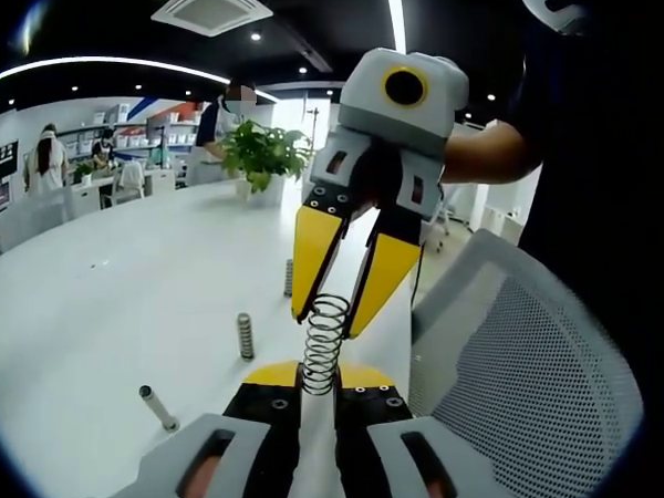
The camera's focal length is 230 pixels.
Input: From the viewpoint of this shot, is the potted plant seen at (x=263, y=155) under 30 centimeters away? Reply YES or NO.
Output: NO.
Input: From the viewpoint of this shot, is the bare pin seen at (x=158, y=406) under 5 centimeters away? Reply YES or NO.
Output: NO.
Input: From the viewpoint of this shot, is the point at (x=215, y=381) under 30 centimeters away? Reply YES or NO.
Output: YES.
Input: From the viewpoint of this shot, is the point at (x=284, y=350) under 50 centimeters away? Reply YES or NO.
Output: YES.
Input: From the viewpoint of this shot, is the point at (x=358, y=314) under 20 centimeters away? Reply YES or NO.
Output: YES.
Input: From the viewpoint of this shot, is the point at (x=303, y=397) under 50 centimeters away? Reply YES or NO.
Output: YES.
